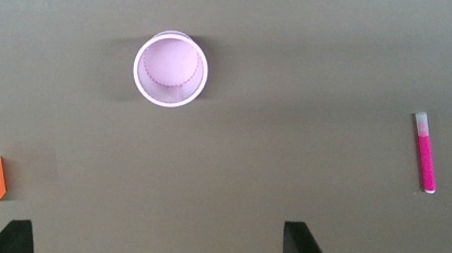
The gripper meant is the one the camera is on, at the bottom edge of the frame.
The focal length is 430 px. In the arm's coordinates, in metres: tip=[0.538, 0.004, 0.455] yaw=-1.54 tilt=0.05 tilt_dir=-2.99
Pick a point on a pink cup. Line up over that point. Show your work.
Pink cup: at (170, 69)
Spot straight below the gripper: (176, 91)
Error right in the picture ≈ -0.008 m
Error up in the picture ≈ 0.027 m
Picture right, in the arm's axes = (cos(yaw), sin(yaw)) = (cos(-1.54), sin(-1.54)) = (0.031, -1.000)
Picture up, in the arm's axes = (-sin(yaw), cos(yaw)) = (1.000, 0.031)
Move = error right * picture right + error up * picture up = -0.008 * (0.031, -1.000) + 0.027 * (1.000, 0.031) = (0.027, 0.009) m
Target = tip + move = (0.538, 0.004) + (0.027, 0.009) = (0.565, 0.013) m
Distance to move = sqrt(0.027^2 + 0.009^2) = 0.028 m
Lined up before moving (within 0.02 m)? 0.028 >= 0.02, so no
